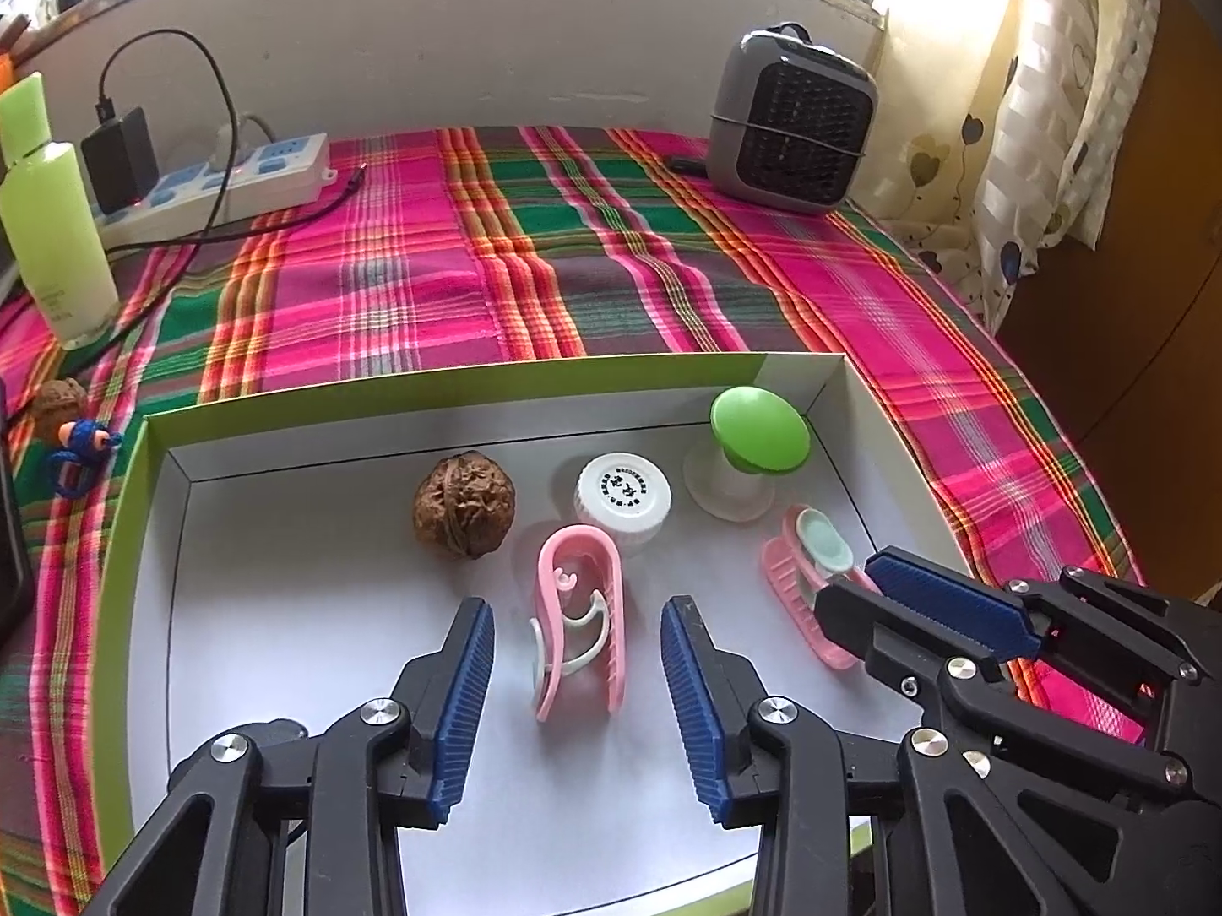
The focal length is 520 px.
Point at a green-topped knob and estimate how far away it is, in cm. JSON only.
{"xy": [757, 431], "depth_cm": 14.8}
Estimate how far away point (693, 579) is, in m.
0.152
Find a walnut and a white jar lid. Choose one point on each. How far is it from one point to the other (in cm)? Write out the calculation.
Walnut: at (464, 503), depth ≈ 13.1 cm
White jar lid: at (624, 493), depth ≈ 14.3 cm
Difference in the image plane ≈ 4.2 cm
Depth difference = 14.3 - 13.1 = 1.2 cm
Distance = √(difference in the image plane² + depth difference²) = √(4.2² + 1.2²) = 4.4 cm
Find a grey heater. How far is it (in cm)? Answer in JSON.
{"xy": [791, 126], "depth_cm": 26.8}
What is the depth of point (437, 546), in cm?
13.3
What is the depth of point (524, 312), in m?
0.213
